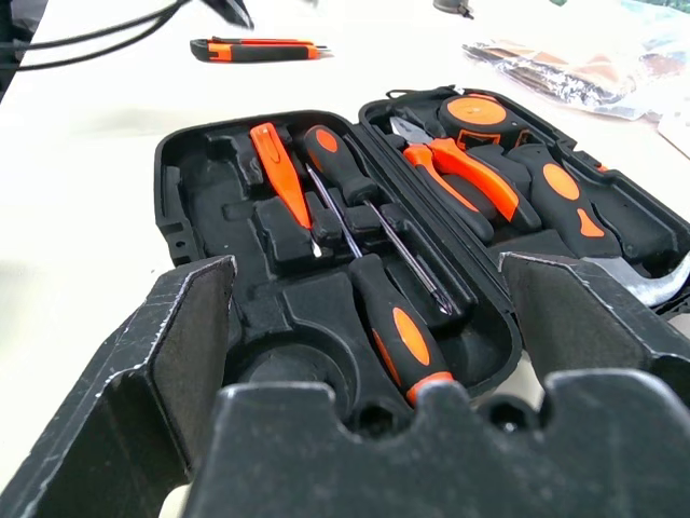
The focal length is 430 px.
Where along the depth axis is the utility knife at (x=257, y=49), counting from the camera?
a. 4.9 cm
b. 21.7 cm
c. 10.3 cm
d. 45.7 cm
d. 45.7 cm
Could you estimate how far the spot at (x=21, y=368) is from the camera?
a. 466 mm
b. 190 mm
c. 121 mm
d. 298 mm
b. 190 mm
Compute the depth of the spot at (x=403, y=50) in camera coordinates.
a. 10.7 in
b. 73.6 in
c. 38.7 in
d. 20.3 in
d. 20.3 in
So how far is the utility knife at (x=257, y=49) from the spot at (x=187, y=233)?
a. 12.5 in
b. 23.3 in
a. 12.5 in
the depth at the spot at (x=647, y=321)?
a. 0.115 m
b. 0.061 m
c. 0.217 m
b. 0.061 m
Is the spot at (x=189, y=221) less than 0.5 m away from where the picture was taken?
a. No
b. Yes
b. Yes
